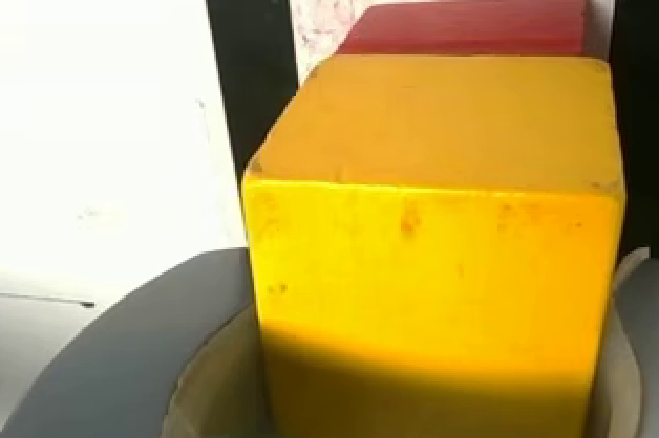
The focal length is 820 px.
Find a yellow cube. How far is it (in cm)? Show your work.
Pixel: (435, 256)
Edge pixels: (244, 210), (614, 266)
Span in pixels = sqrt((614 - 244)^2 + (266 - 210)^2) = 374 px
Physical span: about 4.1 cm
Distance from the camera = focal length * physical span / span in pixels = 820 * 4.1 / 374 = 9.0 cm
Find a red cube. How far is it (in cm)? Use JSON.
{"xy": [469, 24], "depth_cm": 14.1}
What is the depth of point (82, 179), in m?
0.21
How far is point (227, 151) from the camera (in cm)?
18.9
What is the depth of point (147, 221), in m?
0.21
